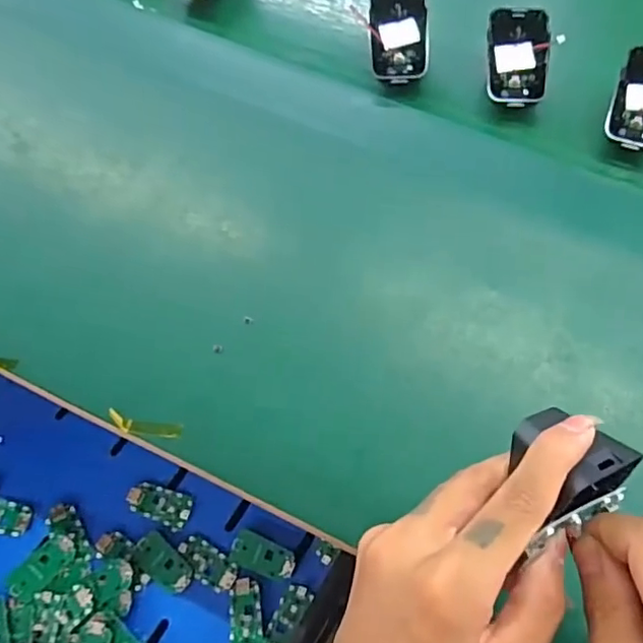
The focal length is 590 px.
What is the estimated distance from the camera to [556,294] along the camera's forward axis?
0.364 meters

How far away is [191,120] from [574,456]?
39.4cm

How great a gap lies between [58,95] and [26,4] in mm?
121

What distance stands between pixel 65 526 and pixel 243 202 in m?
0.381

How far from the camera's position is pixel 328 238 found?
0.417 m

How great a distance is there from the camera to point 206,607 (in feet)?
1.789

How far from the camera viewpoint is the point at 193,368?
0.394m

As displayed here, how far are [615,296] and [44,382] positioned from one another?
368 millimetres

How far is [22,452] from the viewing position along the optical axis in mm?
656

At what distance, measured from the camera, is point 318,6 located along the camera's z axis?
1.685 feet

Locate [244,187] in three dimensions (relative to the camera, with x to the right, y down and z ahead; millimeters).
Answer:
(-51, -95, 444)

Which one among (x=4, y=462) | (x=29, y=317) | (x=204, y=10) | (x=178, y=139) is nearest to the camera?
(x=29, y=317)

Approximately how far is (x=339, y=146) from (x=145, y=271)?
0.536 ft

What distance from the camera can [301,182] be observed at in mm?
440

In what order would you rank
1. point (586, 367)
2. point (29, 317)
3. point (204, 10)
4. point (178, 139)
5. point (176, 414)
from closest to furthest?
1. point (586, 367)
2. point (176, 414)
3. point (29, 317)
4. point (178, 139)
5. point (204, 10)

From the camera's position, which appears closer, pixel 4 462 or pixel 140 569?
pixel 140 569

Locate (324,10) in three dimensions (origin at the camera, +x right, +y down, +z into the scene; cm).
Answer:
(0.8, -25.5, 51.1)

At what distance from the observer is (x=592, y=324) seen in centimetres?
35.3

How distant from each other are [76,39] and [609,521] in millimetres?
544

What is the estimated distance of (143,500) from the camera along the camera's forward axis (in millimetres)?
601

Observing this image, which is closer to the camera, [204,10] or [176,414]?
[176,414]

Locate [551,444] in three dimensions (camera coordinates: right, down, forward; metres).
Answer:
(0.083, 0.044, 0.198)
